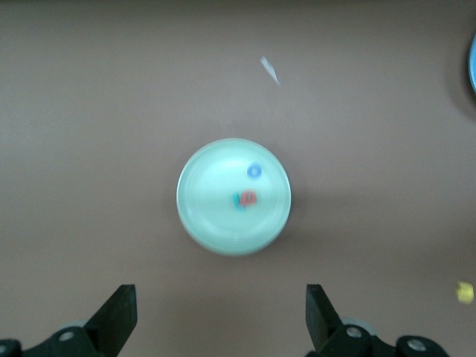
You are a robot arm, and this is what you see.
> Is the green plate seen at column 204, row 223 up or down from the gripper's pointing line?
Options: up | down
down
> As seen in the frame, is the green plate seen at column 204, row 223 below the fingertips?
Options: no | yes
no
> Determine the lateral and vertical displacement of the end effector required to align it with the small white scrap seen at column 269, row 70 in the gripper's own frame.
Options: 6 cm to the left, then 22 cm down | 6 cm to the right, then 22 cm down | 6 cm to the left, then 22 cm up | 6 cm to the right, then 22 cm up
6 cm to the right, then 22 cm up
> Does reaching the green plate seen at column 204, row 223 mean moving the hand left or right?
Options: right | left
left
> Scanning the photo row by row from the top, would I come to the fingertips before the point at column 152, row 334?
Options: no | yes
yes
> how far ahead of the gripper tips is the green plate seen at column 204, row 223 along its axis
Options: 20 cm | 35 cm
35 cm
